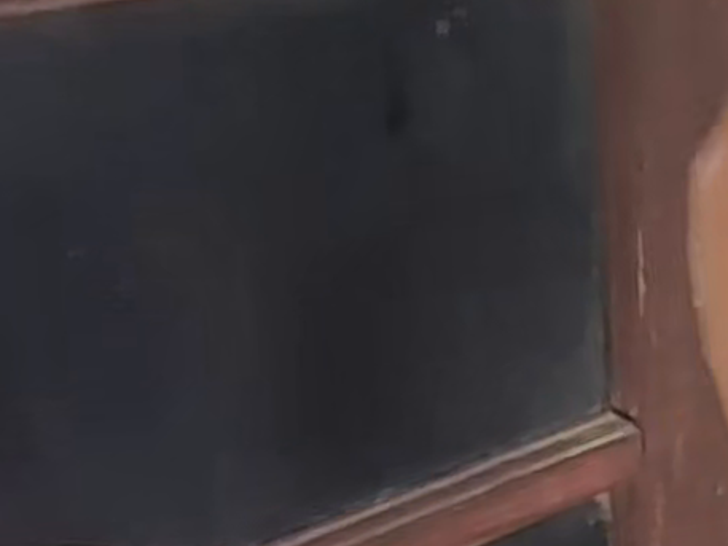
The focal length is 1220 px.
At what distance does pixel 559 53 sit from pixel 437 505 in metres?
0.150

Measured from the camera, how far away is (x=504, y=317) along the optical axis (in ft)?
1.321

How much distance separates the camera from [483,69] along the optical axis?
37.2 cm

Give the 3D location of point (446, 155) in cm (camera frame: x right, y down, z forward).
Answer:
(2.6, -3.6, 37.6)

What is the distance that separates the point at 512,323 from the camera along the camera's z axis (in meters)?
0.405

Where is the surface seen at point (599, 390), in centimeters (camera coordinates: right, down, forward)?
(8.4, 4.2, 42.6)

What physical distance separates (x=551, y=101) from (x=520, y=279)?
0.059 m

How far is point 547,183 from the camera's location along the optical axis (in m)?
0.396

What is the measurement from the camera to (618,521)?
451 millimetres

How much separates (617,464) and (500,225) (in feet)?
0.338

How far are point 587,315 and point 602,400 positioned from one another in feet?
0.115

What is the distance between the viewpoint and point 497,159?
385 millimetres

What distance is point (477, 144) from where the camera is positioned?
0.379 metres

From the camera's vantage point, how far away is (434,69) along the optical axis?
0.364 metres

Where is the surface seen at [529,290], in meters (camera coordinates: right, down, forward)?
(0.056, 0.006, 0.405)

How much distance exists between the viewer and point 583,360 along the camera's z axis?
1.378 feet
